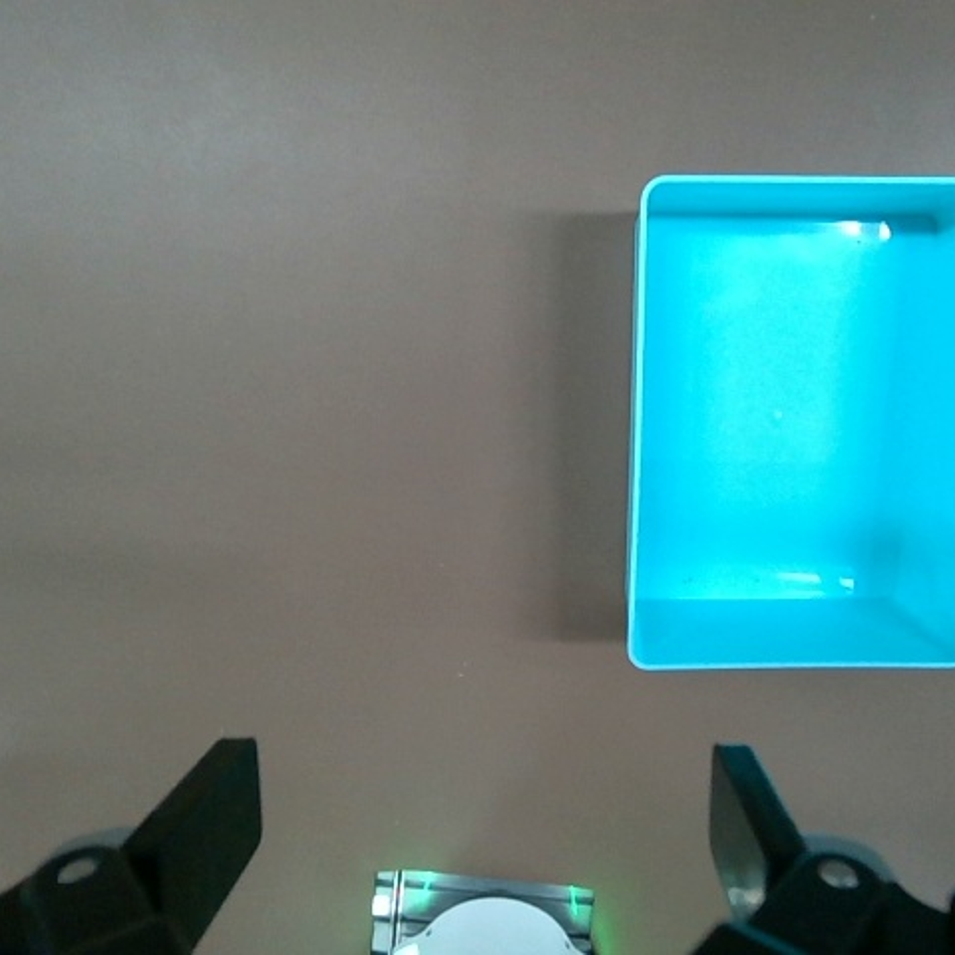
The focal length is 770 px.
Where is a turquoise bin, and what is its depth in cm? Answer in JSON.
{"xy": [828, 323], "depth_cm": 57.6}
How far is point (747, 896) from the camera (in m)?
0.12
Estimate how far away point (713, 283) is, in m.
0.57
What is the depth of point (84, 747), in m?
0.66
